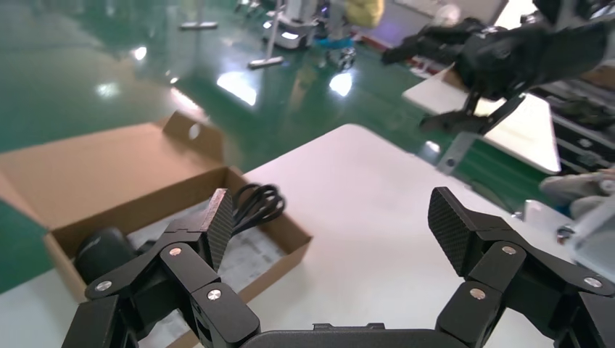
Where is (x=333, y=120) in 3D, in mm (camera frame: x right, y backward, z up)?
(219, -2775, 502)

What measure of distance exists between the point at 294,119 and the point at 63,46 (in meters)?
1.93

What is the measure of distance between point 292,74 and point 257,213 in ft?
10.51

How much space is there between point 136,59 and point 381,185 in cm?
275.9

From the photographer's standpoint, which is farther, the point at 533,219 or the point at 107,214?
the point at 533,219

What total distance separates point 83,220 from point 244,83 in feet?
8.87

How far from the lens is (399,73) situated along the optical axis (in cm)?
464.0

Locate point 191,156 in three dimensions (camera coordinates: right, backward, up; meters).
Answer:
(-0.182, -0.489, 0.032)

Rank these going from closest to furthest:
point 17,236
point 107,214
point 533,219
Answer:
point 107,214 < point 17,236 < point 533,219

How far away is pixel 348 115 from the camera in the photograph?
295.8 centimetres

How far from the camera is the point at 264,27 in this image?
4.31 m

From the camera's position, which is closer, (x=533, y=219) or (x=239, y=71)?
(x=533, y=219)

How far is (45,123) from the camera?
1720 millimetres

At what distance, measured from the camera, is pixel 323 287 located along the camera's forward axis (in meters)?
0.43

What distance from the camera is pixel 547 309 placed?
0.10 m

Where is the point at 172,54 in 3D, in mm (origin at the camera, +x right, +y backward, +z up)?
(-1268, -2924, 1149)

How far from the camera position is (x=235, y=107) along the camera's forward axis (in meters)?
2.48

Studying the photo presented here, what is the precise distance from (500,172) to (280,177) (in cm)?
304.6

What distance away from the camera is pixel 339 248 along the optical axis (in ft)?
1.63

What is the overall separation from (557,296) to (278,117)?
2.53m

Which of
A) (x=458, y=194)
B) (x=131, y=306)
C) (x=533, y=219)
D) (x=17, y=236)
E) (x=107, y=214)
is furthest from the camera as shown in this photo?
(x=533, y=219)

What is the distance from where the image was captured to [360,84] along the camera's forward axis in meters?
3.76

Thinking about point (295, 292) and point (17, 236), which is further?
point (17, 236)
